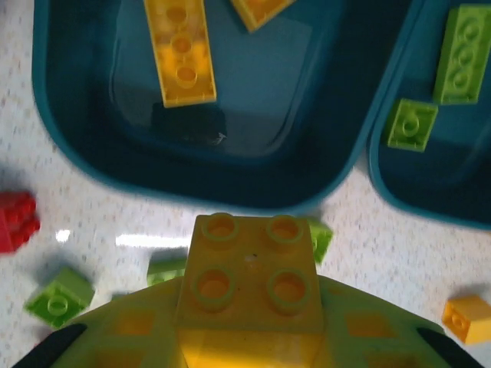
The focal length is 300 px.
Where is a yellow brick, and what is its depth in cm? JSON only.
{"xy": [466, 314], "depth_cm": 30.3}
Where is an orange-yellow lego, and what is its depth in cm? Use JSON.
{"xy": [176, 21], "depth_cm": 16.5}
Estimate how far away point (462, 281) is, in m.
0.316
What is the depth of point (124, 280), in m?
0.242
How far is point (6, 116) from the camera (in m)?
0.187
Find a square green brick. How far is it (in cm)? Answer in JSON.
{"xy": [411, 119], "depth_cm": 21.3}
